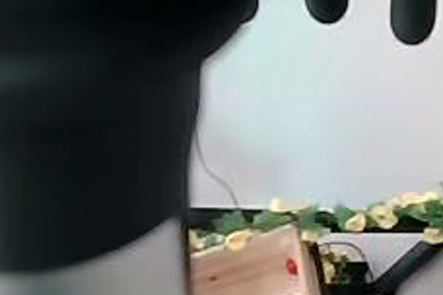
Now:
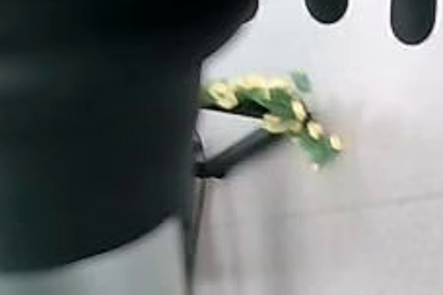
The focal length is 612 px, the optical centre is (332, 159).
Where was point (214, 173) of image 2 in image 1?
[385, 292]
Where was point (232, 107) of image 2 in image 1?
[392, 227]
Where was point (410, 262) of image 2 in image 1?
out of view
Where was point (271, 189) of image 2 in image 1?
out of view
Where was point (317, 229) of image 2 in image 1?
out of view
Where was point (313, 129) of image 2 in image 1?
out of view
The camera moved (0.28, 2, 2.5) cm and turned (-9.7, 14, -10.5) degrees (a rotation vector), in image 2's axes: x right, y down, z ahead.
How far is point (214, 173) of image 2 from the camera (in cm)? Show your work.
In image 1: (385, 292)
Lens distortion: small
Without the rotation = (385, 292) rotated by (9.7, -14, 10.5) degrees = (220, 181)
Parallax in y = 181 - 173 = 8 px, too small to triangulate
Depth ≈ 111.4 cm
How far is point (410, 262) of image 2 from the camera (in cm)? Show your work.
In image 1: out of view, so can't triangulate
Depth ≈ 80.4 cm
